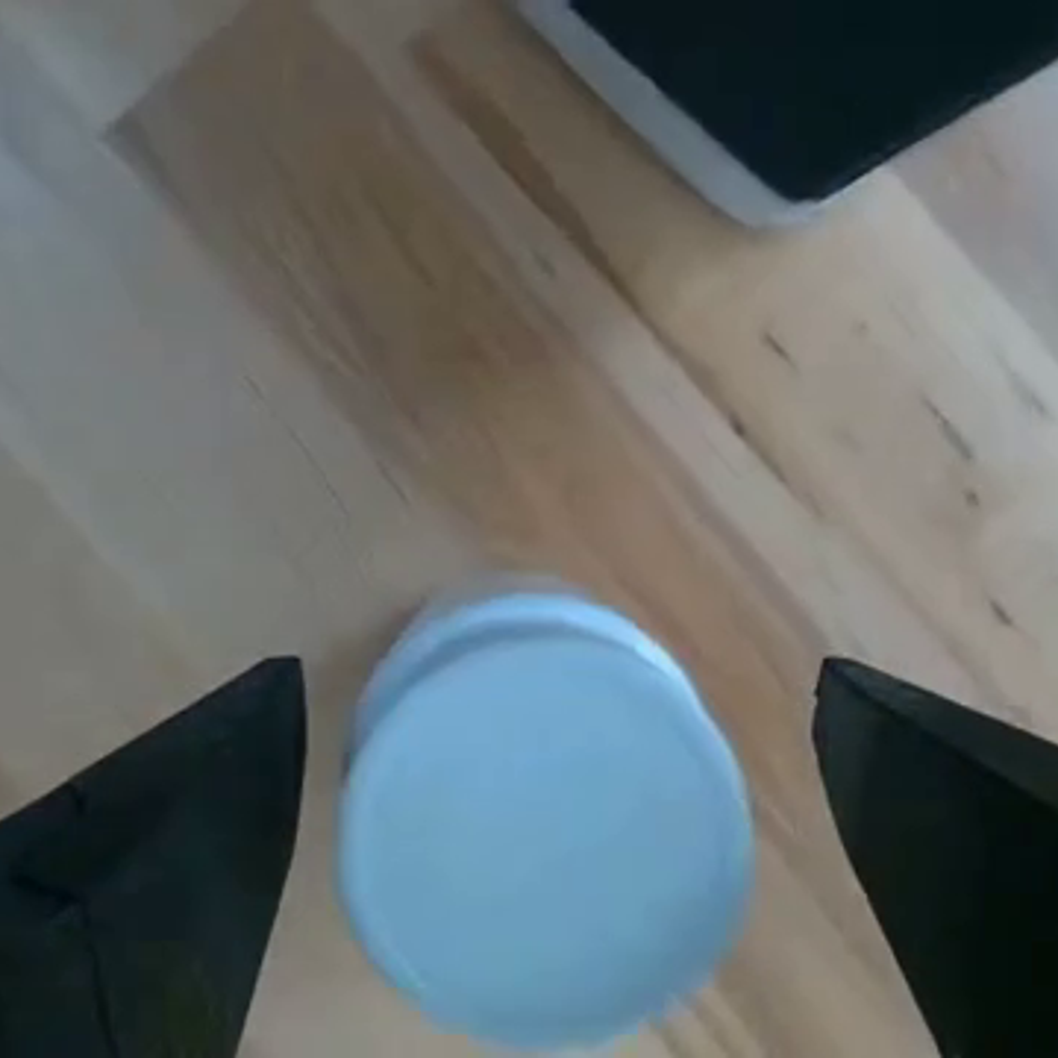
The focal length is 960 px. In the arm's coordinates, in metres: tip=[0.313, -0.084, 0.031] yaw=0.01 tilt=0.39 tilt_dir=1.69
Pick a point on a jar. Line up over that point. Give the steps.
Jar: pixel (545, 815)
Spot straight below the gripper: (580, 697)
Gap right in the picture ≈ -0.004 m
Gap up in the picture ≈ -0.006 m
Picture right, in the arm's axes = (cos(yaw), sin(yaw)) = (cos(0.01), sin(0.01)) = (1.000, 0.010)
Picture up, in the arm's axes = (-sin(yaw), cos(yaw)) = (-0.010, 1.000)
Move = gap right * picture right + gap up * picture up = -0.004 * (1.000, 0.010) + (-0.006) * (-0.010, 1.000) = (-0.004, -0.006) m
Goal = tip + move = (0.313, -0.084) + (-0.004, -0.006) = (0.309, -0.090) m
Length of the move = sqrt((-0.004)^2 + (-0.006)^2) = 0.007 m
Lined up before moving (within 0.02 m)? 0.007 < 0.02, so yes
